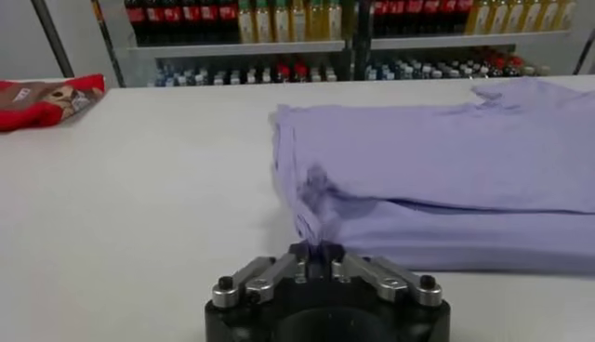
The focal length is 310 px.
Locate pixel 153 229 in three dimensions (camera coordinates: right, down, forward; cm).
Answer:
(-13.1, 4.8, 27.7)

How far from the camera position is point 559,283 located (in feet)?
0.733

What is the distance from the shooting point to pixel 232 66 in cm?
154.4

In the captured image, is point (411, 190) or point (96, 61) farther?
point (96, 61)

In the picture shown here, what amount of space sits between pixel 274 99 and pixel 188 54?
0.942m

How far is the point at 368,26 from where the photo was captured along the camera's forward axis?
119.0 centimetres

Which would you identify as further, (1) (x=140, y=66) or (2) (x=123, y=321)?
(1) (x=140, y=66)

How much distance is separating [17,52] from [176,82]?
1217 millimetres

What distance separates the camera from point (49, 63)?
1.845 m

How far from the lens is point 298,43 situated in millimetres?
1281

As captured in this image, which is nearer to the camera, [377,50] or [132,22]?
[132,22]

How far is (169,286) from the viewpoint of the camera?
22.7 centimetres

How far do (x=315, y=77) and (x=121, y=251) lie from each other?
1.261 metres

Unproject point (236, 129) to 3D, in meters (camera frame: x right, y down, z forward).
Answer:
(-0.087, -0.066, 0.435)

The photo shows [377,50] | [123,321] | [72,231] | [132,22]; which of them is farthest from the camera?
[377,50]

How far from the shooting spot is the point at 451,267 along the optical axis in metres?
0.248

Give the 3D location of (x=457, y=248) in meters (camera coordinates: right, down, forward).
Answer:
(0.129, 0.058, 0.245)

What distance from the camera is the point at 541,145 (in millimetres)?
372

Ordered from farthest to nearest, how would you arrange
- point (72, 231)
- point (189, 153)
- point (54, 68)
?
point (54, 68)
point (189, 153)
point (72, 231)

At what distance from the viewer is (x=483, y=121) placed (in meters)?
0.427

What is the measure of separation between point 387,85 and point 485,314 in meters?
0.448

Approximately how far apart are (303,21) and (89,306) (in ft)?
4.212

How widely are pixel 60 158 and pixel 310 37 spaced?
1136 mm
